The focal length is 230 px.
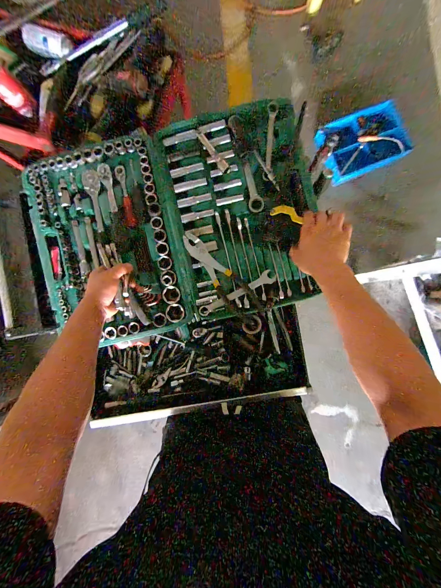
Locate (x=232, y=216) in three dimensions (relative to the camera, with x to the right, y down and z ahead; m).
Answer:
(0.027, -0.177, 0.514)

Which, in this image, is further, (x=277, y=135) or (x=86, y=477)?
(x=86, y=477)

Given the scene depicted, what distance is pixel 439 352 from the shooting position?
85.6 cm

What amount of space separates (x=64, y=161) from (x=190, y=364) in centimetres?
60.7

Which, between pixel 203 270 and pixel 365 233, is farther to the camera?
pixel 365 233

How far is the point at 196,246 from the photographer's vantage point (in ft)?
1.659

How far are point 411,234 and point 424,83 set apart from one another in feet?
2.184

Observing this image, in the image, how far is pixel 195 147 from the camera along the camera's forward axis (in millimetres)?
516

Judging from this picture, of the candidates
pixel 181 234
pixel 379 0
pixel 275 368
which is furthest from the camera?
pixel 379 0

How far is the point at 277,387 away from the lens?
63.1 centimetres

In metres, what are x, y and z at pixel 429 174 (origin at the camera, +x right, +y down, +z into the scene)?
(0.896, -0.511, 0.967)

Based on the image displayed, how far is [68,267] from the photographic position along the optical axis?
0.524 m

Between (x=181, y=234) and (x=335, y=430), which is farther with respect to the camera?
(x=335, y=430)

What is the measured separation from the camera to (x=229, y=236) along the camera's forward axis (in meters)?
0.513

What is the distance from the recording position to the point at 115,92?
606mm

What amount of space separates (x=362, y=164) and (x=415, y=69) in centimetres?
39.0

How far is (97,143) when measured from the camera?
0.521 m

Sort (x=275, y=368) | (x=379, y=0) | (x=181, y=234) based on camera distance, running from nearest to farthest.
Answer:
1. (x=181, y=234)
2. (x=275, y=368)
3. (x=379, y=0)

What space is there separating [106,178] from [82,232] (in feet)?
0.445

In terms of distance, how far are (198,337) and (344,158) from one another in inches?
55.16

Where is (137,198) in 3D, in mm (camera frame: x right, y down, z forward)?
(-189, -217, 512)

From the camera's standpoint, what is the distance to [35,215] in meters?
0.515

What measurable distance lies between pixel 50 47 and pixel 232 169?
64.9 centimetres
